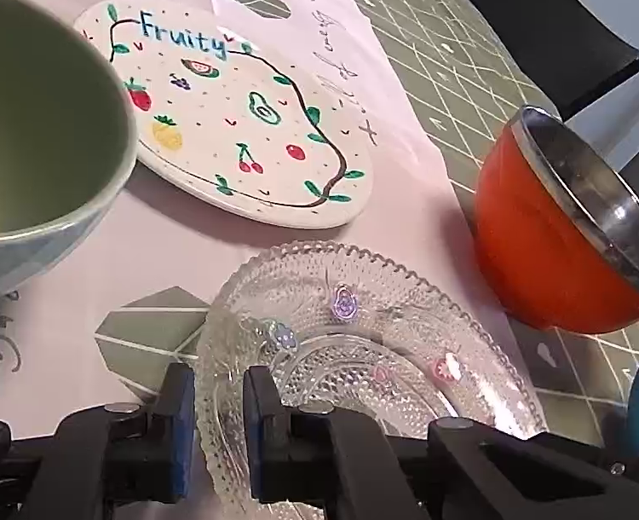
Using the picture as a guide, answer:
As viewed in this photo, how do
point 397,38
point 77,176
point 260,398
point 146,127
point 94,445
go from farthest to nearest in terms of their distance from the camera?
point 397,38
point 146,127
point 77,176
point 260,398
point 94,445

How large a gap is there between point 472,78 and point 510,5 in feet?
1.276

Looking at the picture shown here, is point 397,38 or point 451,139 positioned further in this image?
point 397,38

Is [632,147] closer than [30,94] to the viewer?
No

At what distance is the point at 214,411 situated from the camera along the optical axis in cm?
16.7

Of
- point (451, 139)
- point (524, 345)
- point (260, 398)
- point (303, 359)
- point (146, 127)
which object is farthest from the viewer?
point (451, 139)

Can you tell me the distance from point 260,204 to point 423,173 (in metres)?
0.150

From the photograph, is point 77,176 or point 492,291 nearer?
point 77,176

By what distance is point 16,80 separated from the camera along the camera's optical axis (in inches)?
6.21

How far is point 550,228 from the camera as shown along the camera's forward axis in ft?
0.898

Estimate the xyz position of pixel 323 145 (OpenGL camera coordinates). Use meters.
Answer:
(0.002, 0.055, -0.302)

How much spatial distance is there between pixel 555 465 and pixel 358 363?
0.407 feet

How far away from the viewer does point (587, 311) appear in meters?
0.287

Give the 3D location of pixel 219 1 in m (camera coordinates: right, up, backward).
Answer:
(-0.058, 0.158, -0.362)

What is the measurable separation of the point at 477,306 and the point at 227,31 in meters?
0.194

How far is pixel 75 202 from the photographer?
14.6 centimetres

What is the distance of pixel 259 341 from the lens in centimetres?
19.0

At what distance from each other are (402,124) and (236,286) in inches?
9.10

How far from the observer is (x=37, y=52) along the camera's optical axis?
156mm

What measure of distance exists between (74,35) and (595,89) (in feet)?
2.244

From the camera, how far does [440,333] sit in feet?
0.747

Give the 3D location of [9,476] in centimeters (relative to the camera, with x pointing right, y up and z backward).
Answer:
(-4.4, -3.2, -8.0)

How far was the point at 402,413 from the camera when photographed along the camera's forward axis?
0.206 m
